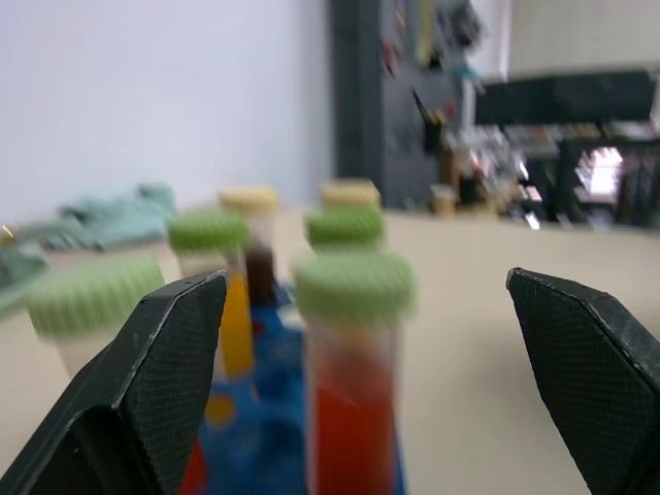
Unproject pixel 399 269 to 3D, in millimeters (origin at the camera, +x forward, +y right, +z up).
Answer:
(111, 19, -5)

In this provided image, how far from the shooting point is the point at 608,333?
6.6 centimetres

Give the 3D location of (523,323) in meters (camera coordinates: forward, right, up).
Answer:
(0.094, 0.045, -0.017)

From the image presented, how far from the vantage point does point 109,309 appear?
102 mm

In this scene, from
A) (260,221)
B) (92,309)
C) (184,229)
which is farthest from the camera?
(260,221)

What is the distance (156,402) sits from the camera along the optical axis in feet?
0.208

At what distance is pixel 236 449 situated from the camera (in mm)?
152

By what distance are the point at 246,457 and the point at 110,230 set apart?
0.511m

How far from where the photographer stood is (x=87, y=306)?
103 millimetres

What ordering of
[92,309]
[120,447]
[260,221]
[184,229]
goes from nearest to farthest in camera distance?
[120,447]
[92,309]
[184,229]
[260,221]

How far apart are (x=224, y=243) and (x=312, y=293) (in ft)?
0.246

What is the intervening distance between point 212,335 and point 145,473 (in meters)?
0.035

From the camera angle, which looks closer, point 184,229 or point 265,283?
point 184,229

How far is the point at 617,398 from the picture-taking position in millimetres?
63

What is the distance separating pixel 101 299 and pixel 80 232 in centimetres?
54.8

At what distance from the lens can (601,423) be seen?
0.220 feet

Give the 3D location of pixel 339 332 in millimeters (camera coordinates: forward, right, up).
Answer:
(108, 3, -22)

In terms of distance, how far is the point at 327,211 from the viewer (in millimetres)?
175

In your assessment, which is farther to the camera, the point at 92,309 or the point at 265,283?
the point at 265,283

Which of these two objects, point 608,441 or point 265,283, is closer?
point 608,441

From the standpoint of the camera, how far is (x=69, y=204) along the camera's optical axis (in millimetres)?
585

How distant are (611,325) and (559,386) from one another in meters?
0.018

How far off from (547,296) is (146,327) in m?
0.076
